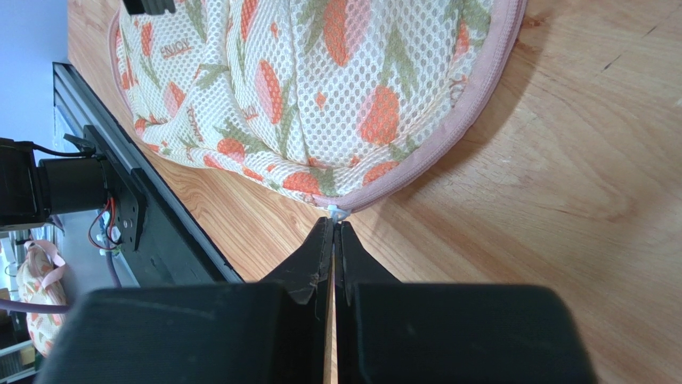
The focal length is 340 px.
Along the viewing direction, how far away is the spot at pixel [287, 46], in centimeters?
15.0cm
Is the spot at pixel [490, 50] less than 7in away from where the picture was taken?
Yes
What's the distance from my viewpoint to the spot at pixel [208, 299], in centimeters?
3.4cm
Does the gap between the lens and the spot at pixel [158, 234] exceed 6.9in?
Yes
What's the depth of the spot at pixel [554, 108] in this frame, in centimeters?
11.3cm
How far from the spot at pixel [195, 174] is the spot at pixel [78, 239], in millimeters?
466mm
